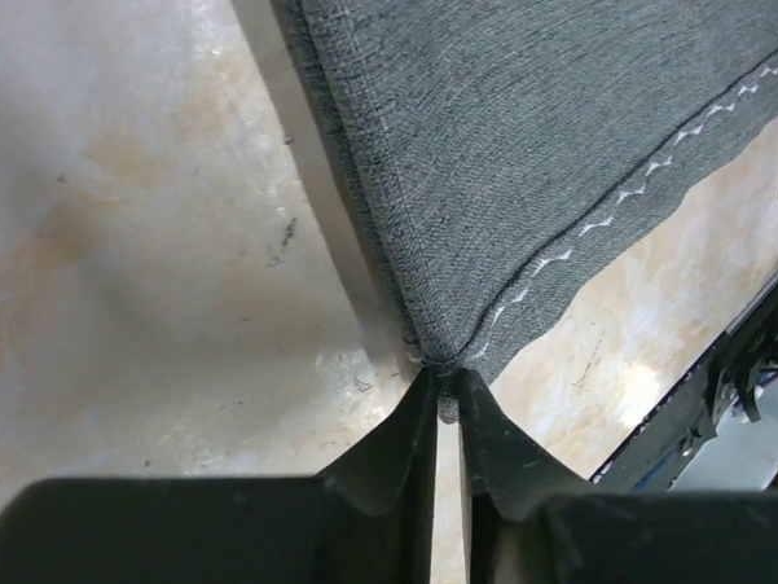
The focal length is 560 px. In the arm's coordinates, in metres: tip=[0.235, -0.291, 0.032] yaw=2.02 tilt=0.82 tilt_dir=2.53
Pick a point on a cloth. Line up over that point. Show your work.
Cloth: pixel (530, 119)
Going straight down, the gripper lands at: (447, 382)
Gap right in the image ≈ 0.040 m
Gap up in the image ≈ 0.062 m
Image right, in the arm's axes = (cos(yaw), sin(yaw)) = (cos(2.02), sin(2.02)) = (-0.434, 0.901)
Image up, in the arm's axes = (-sin(yaw), cos(yaw)) = (-0.901, -0.434)
Move = gap right × image right + gap up × image up = 0.040 × (-0.434, 0.901) + 0.062 × (-0.901, -0.434) = (-0.073, 0.009) m
Goal = tip + move = (0.235, -0.291) + (-0.073, 0.009) = (0.162, -0.282) m
Length of the move = √((-0.073)² + 0.009²) = 0.074 m
Lined up before the move (within 0.02 m)? 0.074 ≥ 0.02, so no
